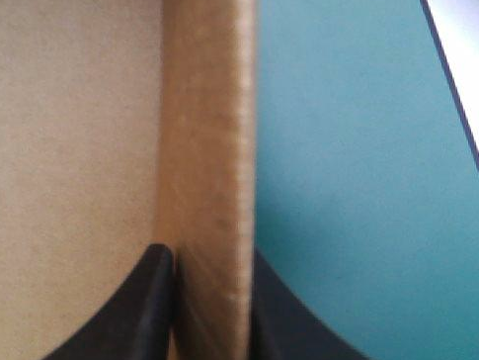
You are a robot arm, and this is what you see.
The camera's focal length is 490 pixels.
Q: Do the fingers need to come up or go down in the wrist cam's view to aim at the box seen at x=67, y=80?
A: up
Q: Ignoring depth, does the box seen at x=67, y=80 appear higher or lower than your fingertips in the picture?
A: Higher
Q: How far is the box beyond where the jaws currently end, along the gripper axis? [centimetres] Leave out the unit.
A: 5.3
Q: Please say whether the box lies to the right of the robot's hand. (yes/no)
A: No
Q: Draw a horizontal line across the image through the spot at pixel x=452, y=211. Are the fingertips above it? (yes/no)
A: No
